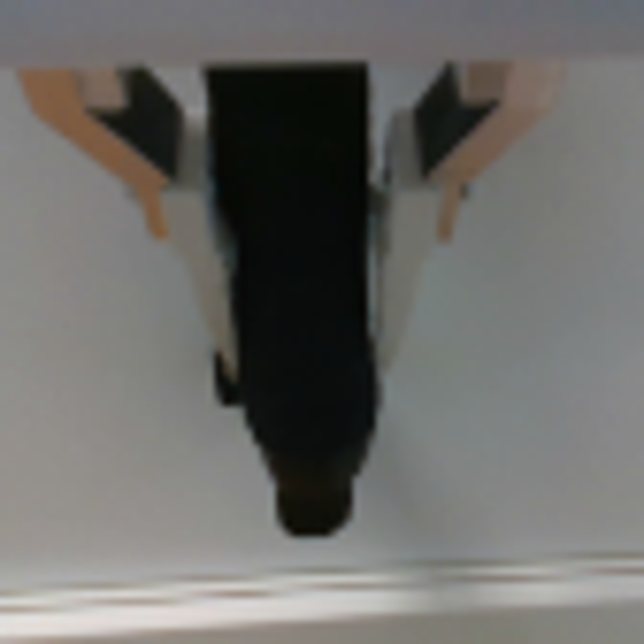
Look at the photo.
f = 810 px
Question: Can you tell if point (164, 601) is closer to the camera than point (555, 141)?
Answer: Nope.

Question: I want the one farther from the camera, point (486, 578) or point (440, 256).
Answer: Point (486, 578).

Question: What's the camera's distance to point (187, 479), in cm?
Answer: About 27.9 centimetres.

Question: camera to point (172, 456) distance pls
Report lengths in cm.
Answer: About 27.4 centimetres.

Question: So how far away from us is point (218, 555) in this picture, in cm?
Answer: About 29.4 centimetres.

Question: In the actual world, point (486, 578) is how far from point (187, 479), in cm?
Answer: About 12.1 centimetres.

